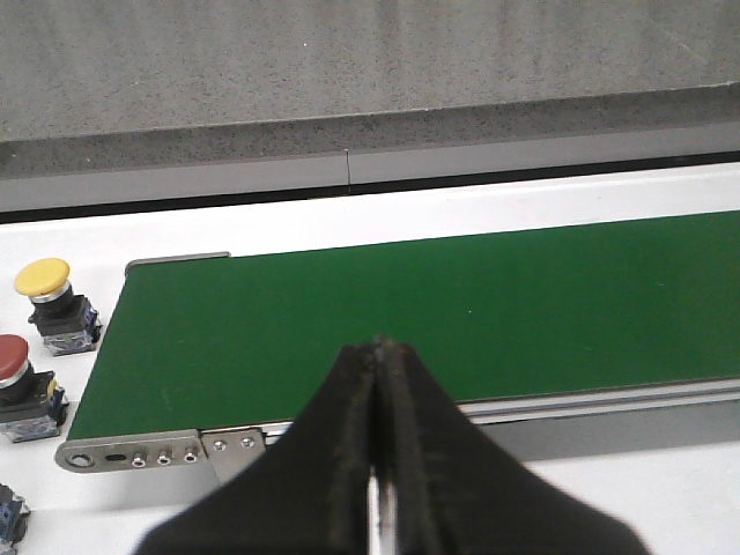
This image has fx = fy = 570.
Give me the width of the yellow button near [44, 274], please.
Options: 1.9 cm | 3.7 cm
3.7 cm
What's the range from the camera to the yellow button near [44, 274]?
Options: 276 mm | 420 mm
420 mm
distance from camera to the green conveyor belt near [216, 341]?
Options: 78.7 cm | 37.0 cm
37.0 cm
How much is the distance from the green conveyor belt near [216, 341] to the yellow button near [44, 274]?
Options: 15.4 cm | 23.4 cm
15.4 cm
